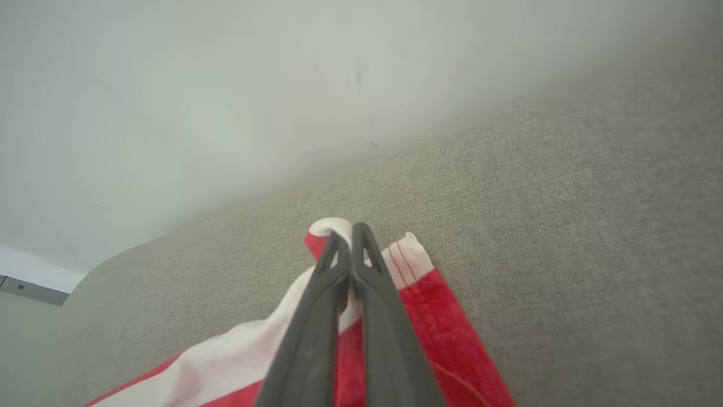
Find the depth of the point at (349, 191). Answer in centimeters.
Estimated at 19.3 cm.
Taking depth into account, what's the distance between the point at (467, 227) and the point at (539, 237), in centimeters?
It comes to 3.0 cm.
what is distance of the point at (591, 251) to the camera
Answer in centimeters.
The point at (591, 251) sits about 10.2 cm away.
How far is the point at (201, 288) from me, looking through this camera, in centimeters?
Roughly 21.5 cm from the viewpoint.
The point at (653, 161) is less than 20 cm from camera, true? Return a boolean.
true
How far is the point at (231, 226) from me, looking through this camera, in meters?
0.250 m or so.
